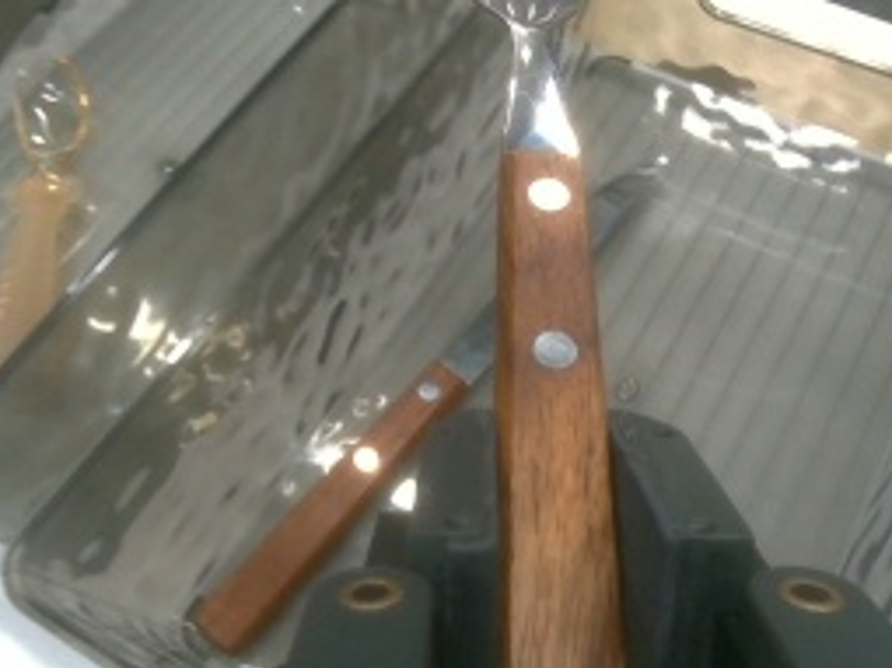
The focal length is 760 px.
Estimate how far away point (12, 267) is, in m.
0.243
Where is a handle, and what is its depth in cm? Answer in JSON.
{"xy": [243, 603], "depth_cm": 20.0}
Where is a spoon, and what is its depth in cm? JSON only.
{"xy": [54, 96], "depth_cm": 28.5}
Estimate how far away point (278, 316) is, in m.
0.217
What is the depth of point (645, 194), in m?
0.263
